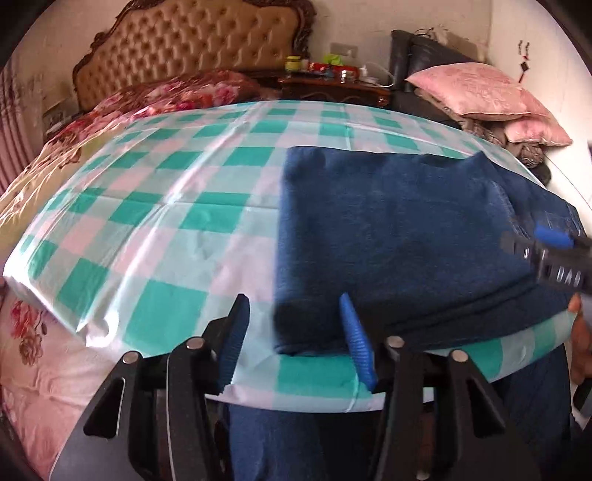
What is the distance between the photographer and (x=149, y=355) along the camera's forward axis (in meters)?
0.12

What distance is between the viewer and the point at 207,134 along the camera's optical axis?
1.206ft

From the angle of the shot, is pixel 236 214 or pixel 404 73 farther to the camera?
pixel 404 73

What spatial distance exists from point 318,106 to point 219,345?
0.56 metres

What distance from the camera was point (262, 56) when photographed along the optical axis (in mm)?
1085

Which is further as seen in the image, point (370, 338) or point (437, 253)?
point (437, 253)

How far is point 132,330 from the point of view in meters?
0.13

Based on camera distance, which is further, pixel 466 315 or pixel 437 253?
pixel 437 253

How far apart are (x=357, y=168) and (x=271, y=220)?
0.380ft

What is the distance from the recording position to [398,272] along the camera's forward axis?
0.15 metres

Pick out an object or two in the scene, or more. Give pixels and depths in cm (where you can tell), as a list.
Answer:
- cluttered nightstand (332,81): 95.2 cm
- green-and-white checked cloth (178,192): 23.9 cm
- floral quilt (44,363)

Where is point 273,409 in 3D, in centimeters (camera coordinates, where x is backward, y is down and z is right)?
(-10.7, 9.8, -1.2)

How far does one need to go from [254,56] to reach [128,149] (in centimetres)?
126.2

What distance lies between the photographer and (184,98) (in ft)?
2.32

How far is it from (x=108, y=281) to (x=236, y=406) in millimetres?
156

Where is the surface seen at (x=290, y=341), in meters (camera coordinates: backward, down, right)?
(-0.124, 0.058, -0.003)

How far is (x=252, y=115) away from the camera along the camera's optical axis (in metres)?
0.43

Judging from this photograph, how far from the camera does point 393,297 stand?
13.0 centimetres
